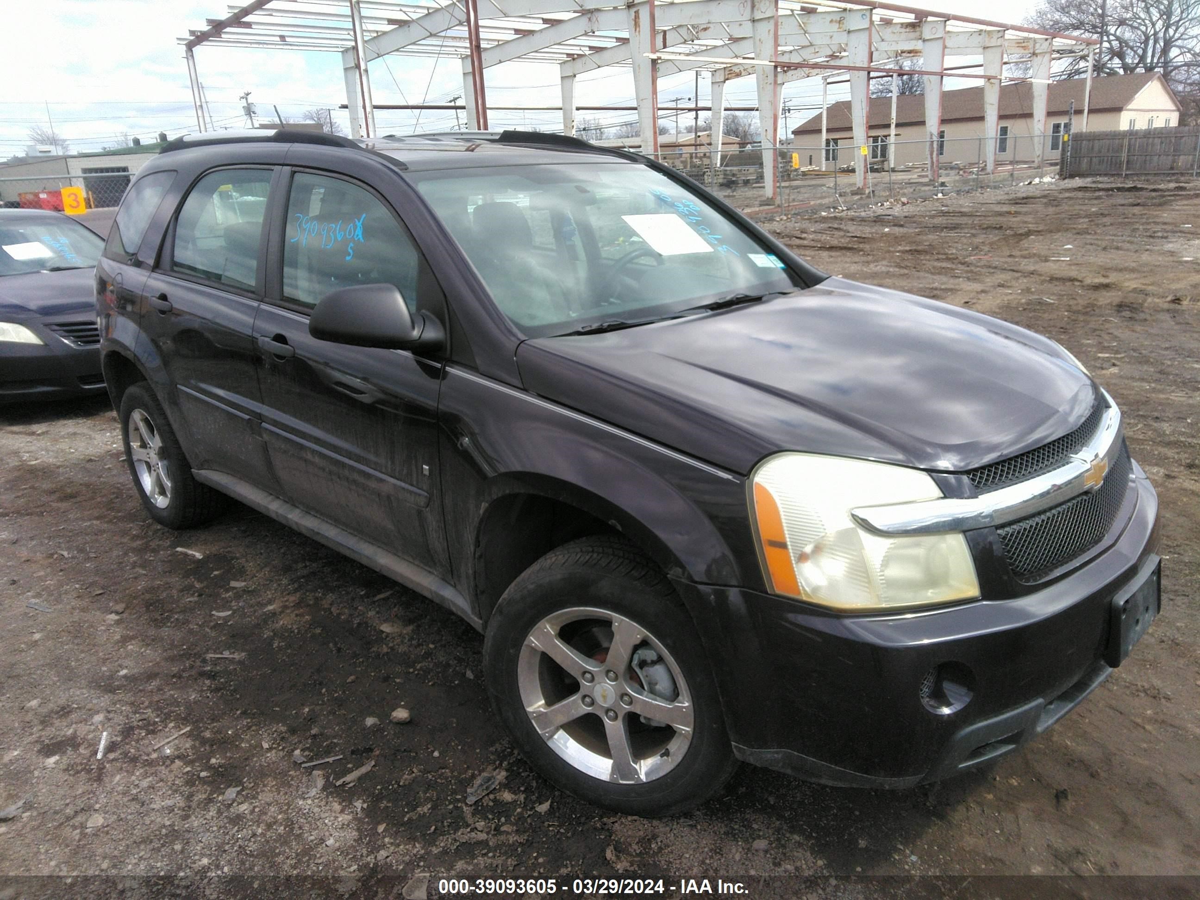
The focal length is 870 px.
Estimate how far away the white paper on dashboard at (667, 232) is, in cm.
332.0
